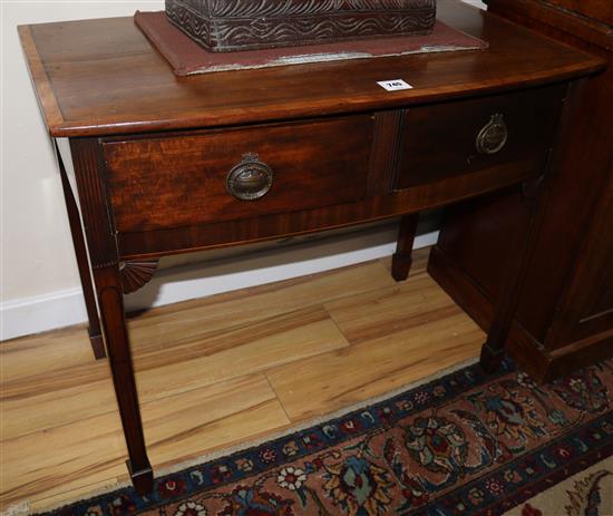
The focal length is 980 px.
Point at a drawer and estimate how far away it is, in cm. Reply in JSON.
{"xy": [236, 173], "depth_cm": 152.3}
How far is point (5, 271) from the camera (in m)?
2.141
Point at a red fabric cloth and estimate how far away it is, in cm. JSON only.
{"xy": [291, 55], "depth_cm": 164.4}
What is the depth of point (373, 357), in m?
2.261
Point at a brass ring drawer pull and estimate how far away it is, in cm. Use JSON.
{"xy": [250, 178], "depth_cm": 153.2}
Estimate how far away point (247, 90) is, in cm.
153.3
